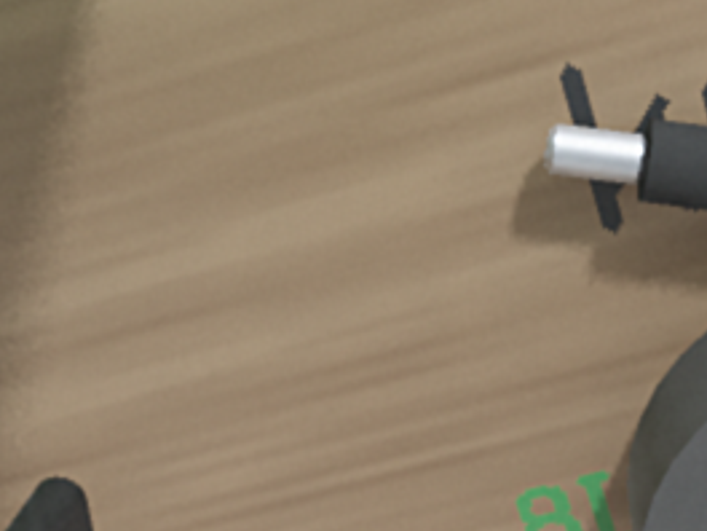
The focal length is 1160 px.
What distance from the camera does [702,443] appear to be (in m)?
0.12

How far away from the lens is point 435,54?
0.13 meters

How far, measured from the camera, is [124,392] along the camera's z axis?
151 mm

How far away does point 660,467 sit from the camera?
0.13 m

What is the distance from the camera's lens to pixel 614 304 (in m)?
0.14

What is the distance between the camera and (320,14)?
13.1 cm

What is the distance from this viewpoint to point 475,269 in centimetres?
13.8

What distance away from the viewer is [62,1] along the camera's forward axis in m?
0.14
